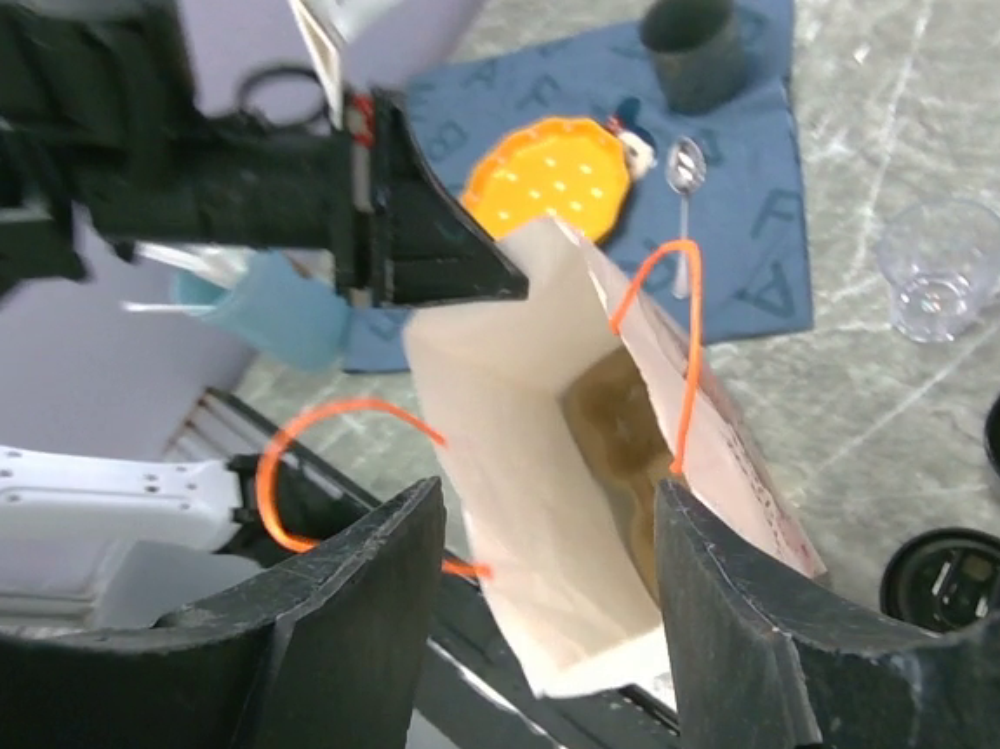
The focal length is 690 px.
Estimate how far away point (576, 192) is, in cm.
71.9
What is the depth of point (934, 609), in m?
0.394
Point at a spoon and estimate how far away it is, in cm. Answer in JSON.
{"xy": [686, 172], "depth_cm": 66.9}
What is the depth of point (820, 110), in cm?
65.4
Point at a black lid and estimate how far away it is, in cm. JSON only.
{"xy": [952, 574], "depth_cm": 39.7}
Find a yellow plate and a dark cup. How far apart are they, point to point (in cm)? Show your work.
Yellow plate: pixel (559, 165), depth ≈ 74.1 cm
Dark cup: pixel (689, 35), depth ≈ 68.6 cm
Offset across the image ≈ 17.5 cm
Depth offset = 74.1 - 68.6 = 5.5 cm
Total distance = √(offset across the image² + depth offset²) = √(17.5² + 5.5²) = 18.3 cm
